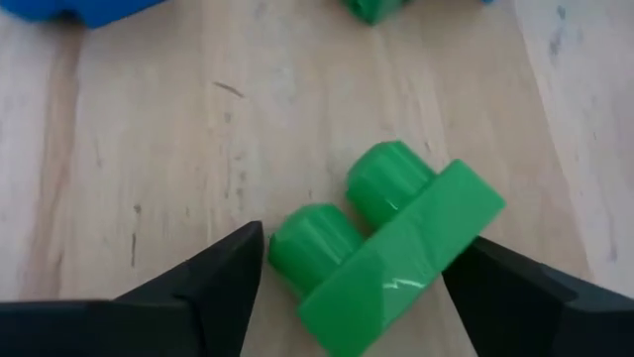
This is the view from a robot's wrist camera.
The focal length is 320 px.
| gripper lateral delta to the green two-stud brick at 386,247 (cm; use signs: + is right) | 0.7 |
